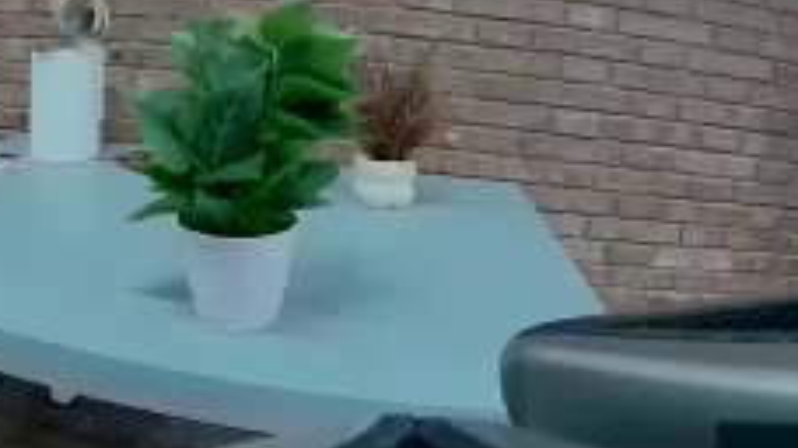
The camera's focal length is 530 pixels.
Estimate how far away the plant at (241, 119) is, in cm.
42.5
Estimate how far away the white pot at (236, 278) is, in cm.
44.0
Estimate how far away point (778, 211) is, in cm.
112.0
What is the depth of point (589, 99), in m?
1.09
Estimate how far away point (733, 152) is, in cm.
109.8
